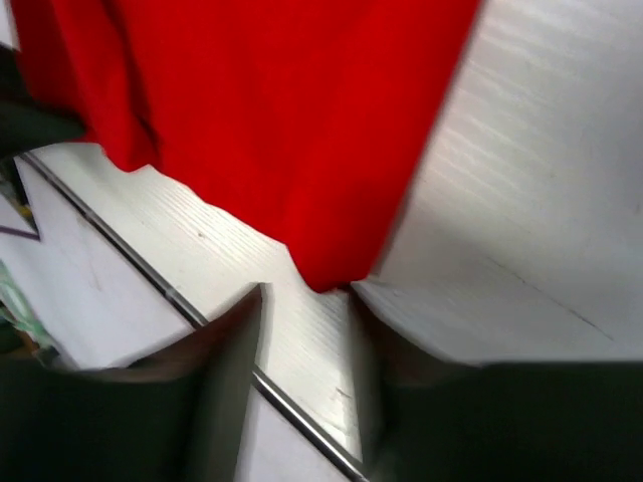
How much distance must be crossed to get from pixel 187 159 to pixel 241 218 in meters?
0.039

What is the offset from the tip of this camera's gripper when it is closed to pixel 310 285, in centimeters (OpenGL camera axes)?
(0.2, 0.0, -1.5)

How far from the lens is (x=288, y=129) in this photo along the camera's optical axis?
13.7 centimetres

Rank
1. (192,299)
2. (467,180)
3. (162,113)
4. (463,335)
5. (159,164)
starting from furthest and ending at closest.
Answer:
(192,299) → (159,164) → (162,113) → (463,335) → (467,180)

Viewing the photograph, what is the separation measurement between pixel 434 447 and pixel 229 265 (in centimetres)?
17.9

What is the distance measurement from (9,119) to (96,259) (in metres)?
0.155

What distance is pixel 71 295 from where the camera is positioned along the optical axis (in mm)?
441

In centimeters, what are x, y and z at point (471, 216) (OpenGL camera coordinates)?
(4.3, 0.9, -11.2)

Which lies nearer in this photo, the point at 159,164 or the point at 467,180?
the point at 467,180

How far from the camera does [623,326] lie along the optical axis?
10.0 centimetres

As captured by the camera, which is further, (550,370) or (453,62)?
(453,62)

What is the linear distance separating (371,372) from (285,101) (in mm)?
98

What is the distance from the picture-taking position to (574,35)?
81 millimetres

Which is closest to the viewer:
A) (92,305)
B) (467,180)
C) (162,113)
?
(467,180)

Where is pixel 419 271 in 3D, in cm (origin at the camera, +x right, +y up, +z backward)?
(3.3, -0.8, -13.2)

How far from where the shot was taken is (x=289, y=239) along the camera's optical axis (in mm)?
161

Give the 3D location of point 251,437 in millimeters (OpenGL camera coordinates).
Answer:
(-18, -50, -103)

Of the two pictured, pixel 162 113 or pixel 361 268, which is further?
pixel 162 113

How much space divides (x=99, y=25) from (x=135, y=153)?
57 millimetres

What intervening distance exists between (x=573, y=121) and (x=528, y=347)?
0.222 feet

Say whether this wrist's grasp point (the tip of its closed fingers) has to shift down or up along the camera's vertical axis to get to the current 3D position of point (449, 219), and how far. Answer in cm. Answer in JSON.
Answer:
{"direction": "up", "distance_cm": 2.5}

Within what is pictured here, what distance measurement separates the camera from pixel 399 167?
11.7 cm

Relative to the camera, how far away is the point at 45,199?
1.103 feet

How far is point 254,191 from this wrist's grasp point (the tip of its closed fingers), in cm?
4.7

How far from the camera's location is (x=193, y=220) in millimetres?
208

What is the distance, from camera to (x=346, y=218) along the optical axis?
0.452ft

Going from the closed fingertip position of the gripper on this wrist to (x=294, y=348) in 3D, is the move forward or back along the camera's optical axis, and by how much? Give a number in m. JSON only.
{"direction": "forward", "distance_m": 0.054}
